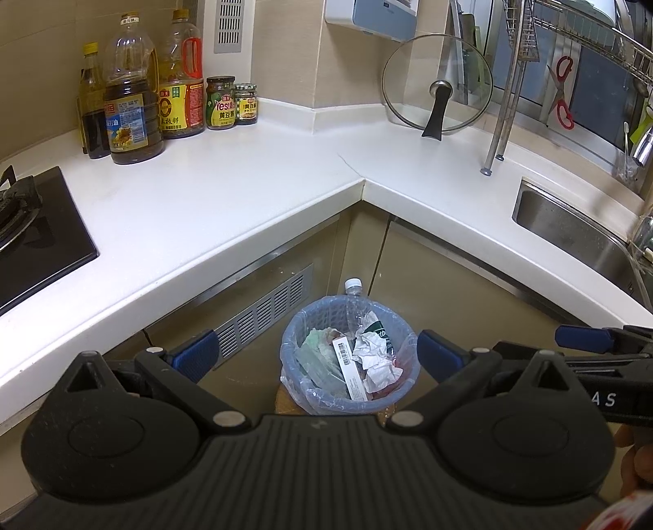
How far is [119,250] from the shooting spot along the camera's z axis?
280 millimetres

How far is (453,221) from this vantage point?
0.398 metres

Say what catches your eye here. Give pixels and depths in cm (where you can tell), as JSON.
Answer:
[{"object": "glass lid", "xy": [437, 86]}, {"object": "stove", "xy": [29, 228]}, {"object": "white barcoded box", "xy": [347, 367], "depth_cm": 46.8}, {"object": "clear plastic bottle", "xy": [354, 298]}, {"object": "blue bin", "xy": [295, 334], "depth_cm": 52.2}, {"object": "white L-shaped counter", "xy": [245, 192], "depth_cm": 39.7}]

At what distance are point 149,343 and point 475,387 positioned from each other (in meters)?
0.322

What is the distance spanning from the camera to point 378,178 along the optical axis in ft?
1.553

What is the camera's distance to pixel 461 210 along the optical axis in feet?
1.399

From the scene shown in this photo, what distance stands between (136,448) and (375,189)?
0.459 metres

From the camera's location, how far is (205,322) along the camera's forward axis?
0.357 m

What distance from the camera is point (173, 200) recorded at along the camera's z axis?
1.205ft

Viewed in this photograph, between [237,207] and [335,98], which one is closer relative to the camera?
[237,207]

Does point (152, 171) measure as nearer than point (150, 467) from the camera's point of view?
No

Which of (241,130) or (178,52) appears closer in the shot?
(178,52)

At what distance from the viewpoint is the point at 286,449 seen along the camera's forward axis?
0.051 metres

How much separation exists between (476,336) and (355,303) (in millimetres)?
244

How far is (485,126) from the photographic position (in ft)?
2.539

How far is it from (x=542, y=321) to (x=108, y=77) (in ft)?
2.668

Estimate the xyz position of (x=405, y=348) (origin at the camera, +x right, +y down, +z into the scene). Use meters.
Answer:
(0.162, 0.168, 0.528)

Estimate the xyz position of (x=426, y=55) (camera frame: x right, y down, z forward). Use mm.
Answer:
(350, -649, 774)
